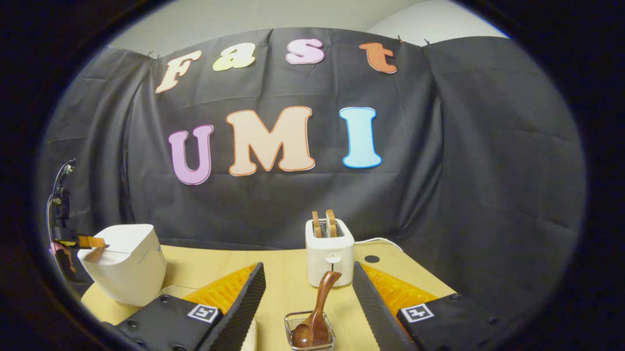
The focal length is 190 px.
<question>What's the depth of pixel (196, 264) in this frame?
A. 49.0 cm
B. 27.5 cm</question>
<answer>A.</answer>
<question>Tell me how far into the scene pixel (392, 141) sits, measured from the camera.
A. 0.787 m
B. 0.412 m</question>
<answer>A.</answer>
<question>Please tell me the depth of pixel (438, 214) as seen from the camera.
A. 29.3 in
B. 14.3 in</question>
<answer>A.</answer>
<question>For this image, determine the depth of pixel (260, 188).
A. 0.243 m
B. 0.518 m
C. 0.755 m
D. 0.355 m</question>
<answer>C.</answer>
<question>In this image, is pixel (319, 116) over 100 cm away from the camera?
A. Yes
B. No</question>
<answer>B.</answer>
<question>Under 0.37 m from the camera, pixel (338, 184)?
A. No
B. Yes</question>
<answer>A.</answer>
